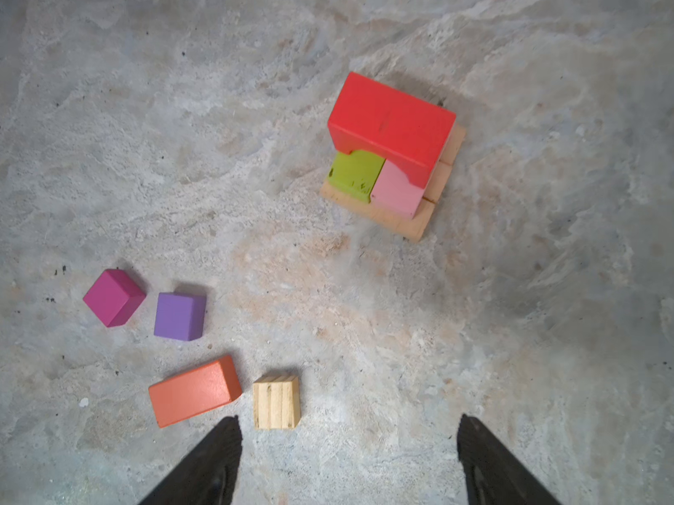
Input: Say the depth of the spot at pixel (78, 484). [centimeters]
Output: The camera is 22.7 cm from the spot at pixel (78, 484).
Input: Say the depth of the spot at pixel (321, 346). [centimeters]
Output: The camera is 20.4 cm from the spot at pixel (321, 346).
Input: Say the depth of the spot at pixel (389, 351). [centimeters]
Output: The camera is 19.6 cm from the spot at pixel (389, 351).
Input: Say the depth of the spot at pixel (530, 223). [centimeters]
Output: The camera is 18.7 cm from the spot at pixel (530, 223).
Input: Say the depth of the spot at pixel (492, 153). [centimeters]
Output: The camera is 19.6 cm from the spot at pixel (492, 153).
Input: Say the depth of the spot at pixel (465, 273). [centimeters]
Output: The camera is 19.2 cm from the spot at pixel (465, 273).
